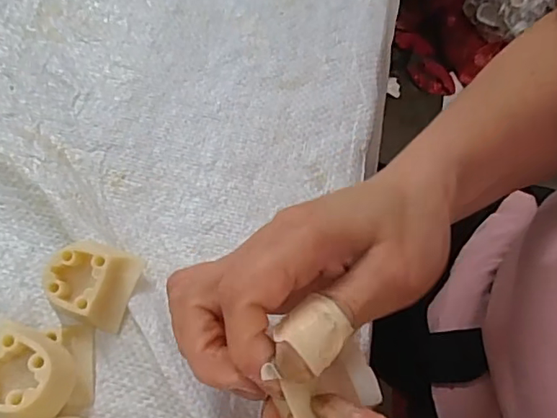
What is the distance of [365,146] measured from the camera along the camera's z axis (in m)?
0.325

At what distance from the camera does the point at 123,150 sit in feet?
1.021

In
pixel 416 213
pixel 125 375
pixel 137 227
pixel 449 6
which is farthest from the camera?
pixel 449 6

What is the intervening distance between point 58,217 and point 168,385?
10.8 cm

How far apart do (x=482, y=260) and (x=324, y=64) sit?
178 mm

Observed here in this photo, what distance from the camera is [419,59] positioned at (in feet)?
4.474

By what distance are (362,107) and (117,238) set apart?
169 mm

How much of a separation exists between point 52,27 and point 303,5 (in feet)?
0.562

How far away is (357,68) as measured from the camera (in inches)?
13.79

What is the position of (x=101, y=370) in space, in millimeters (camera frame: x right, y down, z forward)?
(-85, 77, 254)

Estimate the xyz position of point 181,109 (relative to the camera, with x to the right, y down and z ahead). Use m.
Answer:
(-0.060, -0.062, 0.329)

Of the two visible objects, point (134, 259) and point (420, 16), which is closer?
point (134, 259)

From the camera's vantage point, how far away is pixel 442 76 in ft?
4.180

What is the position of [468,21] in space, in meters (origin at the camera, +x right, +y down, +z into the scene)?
(0.463, -0.459, 1.306)

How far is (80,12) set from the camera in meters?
0.360

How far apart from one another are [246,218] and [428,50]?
46.77 inches

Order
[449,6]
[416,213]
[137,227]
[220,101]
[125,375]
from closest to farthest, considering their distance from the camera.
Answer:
1. [416,213]
2. [125,375]
3. [137,227]
4. [220,101]
5. [449,6]

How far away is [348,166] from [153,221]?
0.384 feet

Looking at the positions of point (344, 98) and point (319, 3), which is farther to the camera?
point (319, 3)

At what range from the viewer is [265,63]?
349 millimetres

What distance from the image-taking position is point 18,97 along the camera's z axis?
32.3 centimetres

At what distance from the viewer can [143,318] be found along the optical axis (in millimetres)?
258
